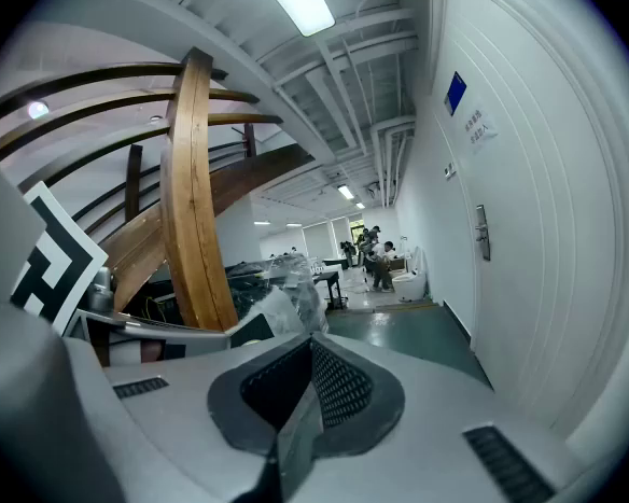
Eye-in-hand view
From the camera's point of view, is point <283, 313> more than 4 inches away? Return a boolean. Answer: true
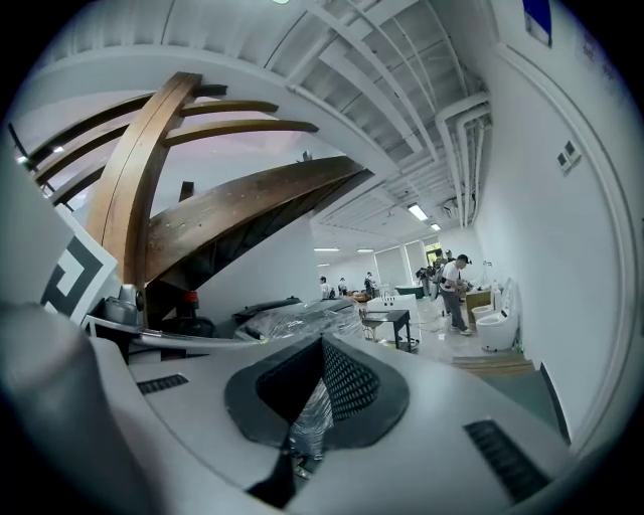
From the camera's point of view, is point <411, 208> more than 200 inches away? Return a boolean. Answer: false
